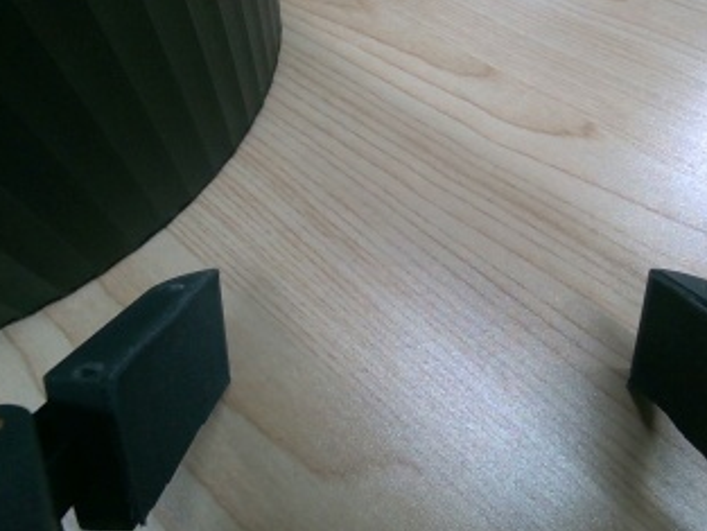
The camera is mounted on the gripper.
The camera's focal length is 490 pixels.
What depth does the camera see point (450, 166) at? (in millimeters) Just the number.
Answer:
124
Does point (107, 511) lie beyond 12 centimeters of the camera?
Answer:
no
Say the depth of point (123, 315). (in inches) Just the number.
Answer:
2.9
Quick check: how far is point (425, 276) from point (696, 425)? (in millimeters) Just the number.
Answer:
58
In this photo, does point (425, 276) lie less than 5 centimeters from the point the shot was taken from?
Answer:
no
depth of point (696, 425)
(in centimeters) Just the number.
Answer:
7.0
